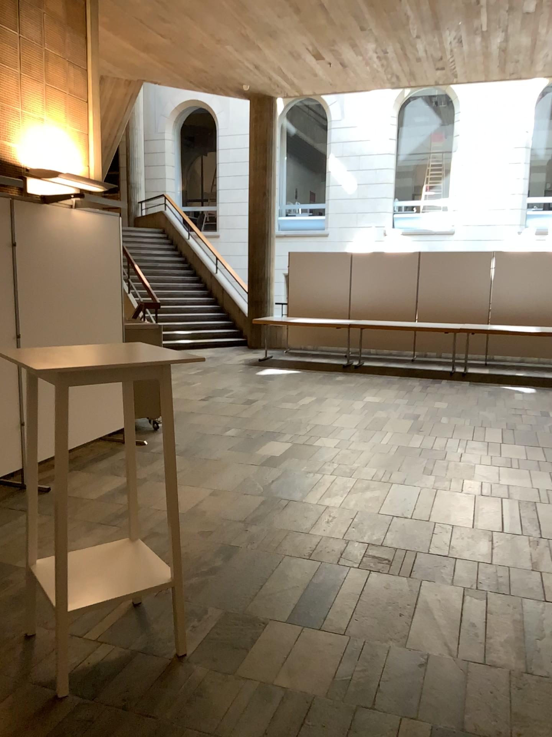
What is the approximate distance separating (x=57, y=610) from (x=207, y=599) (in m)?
0.82

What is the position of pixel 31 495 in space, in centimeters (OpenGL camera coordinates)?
(-103, -57, -259)

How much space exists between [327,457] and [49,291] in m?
2.45

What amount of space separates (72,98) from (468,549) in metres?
4.38

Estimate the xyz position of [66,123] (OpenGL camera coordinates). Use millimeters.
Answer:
(-1644, 1861, -4828)

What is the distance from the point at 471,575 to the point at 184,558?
58.0 inches

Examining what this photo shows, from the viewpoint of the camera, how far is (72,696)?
85.0 inches

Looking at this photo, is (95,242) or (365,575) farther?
(95,242)

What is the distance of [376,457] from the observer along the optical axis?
4918 mm

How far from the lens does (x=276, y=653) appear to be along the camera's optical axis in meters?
2.42

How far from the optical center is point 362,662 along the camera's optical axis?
2373mm

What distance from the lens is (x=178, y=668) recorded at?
7.59 feet

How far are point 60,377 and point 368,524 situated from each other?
2238 millimetres

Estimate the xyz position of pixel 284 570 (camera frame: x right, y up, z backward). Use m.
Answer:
(0.05, -1.07, -3.12)

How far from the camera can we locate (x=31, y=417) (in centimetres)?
292

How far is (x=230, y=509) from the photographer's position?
388 centimetres

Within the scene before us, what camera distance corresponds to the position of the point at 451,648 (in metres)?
2.47

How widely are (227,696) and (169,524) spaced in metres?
0.72

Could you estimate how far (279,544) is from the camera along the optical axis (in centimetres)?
342
